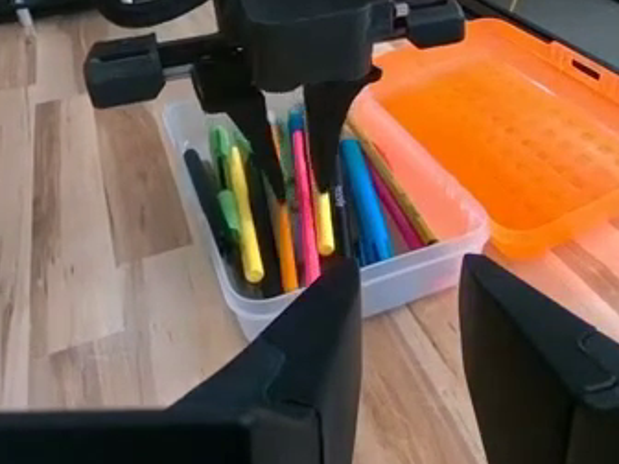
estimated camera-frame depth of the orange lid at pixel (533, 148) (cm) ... 38.4
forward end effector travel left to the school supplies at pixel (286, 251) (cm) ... 18.0
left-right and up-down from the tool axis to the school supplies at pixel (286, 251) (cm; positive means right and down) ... [-4.3, +8.8]
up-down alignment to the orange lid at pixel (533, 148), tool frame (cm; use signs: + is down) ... +6.1
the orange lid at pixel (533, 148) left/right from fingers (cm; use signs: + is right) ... +10.7
